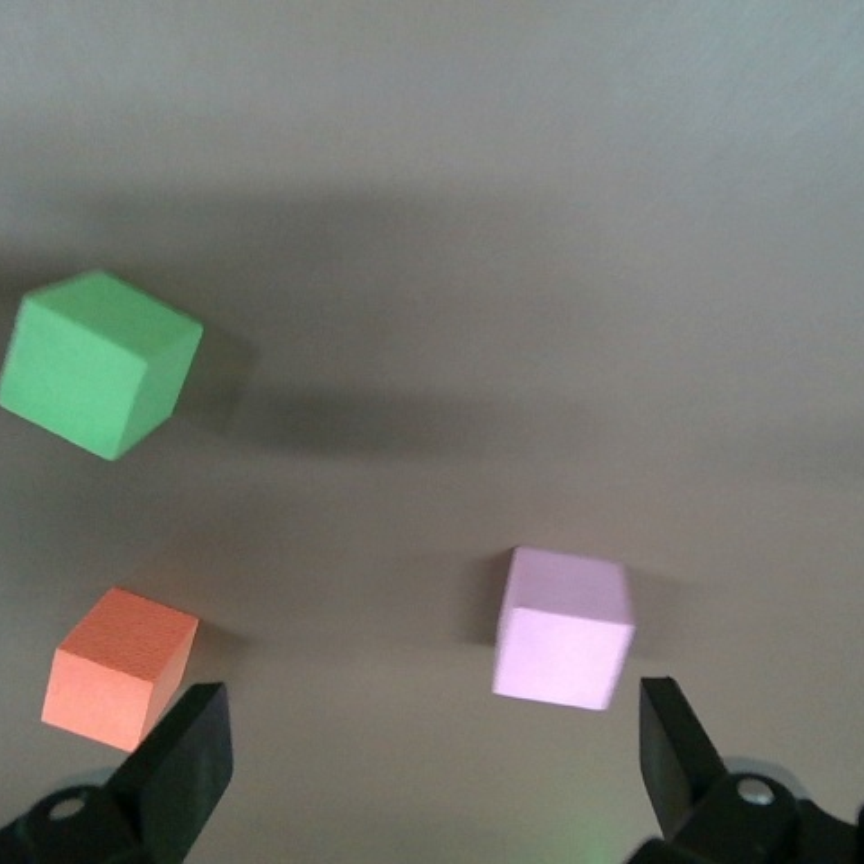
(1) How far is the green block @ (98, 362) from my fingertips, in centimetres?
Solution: 25.0 cm.
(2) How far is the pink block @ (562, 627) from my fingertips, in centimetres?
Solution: 21.1 cm.
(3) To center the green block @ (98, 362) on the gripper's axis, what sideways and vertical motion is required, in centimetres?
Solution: 16.7 cm to the left / 7.4 cm up.
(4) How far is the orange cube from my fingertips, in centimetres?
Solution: 32.8 cm.
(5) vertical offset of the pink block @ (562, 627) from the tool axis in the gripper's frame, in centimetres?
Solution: 6.4 cm down.
